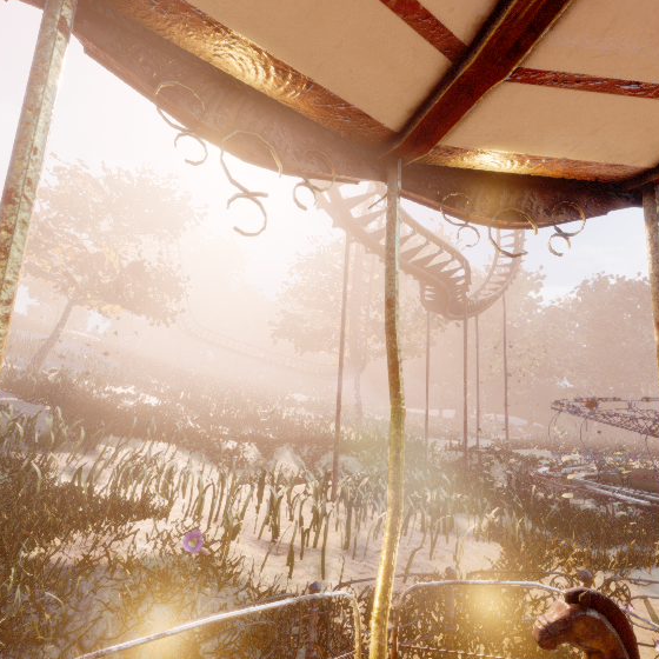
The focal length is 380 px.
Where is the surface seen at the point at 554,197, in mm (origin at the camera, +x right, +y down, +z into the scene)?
(1758, -1021, 2983)

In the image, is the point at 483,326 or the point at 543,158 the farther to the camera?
the point at 483,326

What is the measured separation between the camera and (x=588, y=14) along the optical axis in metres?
1.67

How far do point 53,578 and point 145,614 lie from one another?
1381 millimetres

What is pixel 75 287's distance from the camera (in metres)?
25.4

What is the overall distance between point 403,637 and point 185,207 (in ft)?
94.8

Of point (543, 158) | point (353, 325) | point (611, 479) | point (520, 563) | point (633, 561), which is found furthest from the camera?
point (353, 325)

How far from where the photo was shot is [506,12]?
1608mm

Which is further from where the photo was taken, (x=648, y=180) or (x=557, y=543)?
(x=557, y=543)

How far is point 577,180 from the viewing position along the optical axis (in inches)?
118

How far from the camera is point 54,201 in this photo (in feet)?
80.4

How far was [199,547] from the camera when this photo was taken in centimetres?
575

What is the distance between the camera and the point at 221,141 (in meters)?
2.30

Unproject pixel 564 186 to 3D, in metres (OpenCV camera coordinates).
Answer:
(1.84, -1.11, 3.01)

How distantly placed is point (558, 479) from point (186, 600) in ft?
68.8

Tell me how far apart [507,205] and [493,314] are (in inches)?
3281

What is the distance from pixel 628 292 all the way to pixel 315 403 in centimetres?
5718

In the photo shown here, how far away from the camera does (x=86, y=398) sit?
69.4 feet

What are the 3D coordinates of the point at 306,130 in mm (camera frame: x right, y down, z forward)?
(-151, -1314, 2575)

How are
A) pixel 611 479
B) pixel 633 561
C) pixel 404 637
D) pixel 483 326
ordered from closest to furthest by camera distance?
pixel 404 637 < pixel 633 561 < pixel 611 479 < pixel 483 326

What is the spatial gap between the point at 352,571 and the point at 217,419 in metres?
20.1

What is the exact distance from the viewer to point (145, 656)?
4560 millimetres

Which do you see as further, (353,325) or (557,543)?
(353,325)
